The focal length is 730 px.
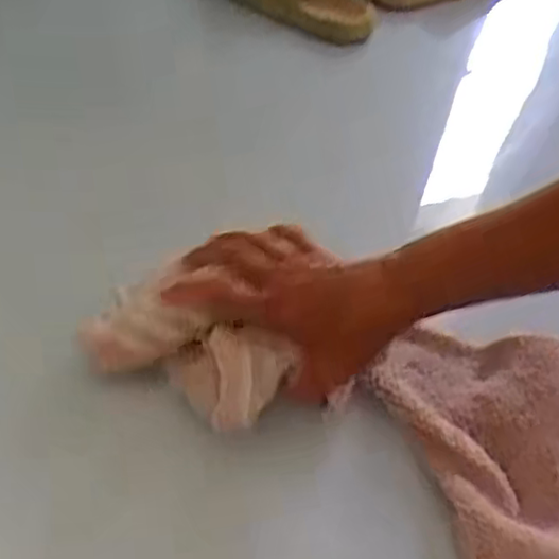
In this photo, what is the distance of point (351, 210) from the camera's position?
1.28 metres

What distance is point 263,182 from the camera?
1116mm

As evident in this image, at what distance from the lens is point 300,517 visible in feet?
2.04

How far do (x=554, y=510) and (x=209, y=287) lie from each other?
0.29 metres

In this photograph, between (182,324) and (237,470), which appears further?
(237,470)

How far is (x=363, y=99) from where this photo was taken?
1080 mm

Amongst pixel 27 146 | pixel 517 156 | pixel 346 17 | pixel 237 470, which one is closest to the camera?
pixel 237 470

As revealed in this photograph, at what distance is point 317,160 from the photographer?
3.689ft

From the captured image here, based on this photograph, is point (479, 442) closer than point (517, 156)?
Yes

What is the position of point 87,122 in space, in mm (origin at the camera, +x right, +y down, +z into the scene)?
(-262, -214, 982)

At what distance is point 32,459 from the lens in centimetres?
58.2

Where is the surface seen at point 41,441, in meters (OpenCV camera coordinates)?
(-0.190, 0.130, 0.578)

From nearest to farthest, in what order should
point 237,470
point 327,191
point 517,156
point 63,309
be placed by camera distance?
point 237,470, point 327,191, point 63,309, point 517,156

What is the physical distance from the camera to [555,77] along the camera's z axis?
2457 mm

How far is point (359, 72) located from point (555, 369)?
0.58 meters

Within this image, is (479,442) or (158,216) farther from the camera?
(158,216)

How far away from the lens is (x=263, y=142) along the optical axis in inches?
39.83

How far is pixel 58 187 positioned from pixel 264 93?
1.300 ft

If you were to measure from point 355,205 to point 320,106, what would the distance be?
0.29m

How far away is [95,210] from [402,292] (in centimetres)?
82.0

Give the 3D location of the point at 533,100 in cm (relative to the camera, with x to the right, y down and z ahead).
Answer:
(86.5, -61.3, 251.9)

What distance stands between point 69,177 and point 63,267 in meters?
0.26

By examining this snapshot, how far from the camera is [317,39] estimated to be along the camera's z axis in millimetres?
913
